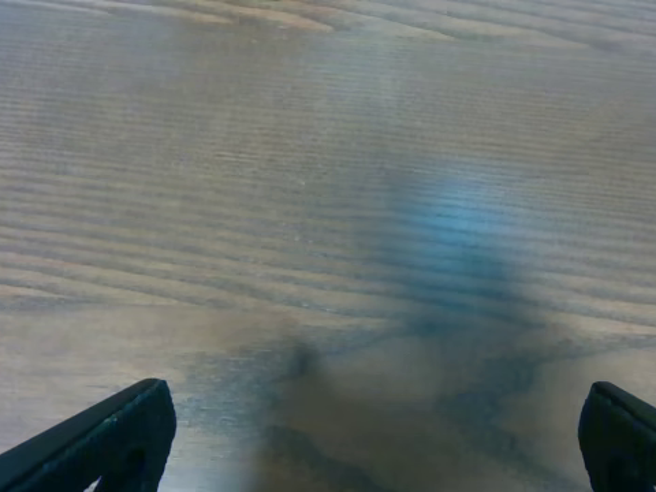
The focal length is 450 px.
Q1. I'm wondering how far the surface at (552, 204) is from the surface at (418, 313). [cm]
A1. 9

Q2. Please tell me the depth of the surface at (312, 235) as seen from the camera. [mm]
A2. 205

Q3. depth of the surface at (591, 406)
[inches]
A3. 3

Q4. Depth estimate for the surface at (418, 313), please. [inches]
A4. 7

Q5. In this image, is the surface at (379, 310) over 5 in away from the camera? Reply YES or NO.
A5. YES.

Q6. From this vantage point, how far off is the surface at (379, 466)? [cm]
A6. 16

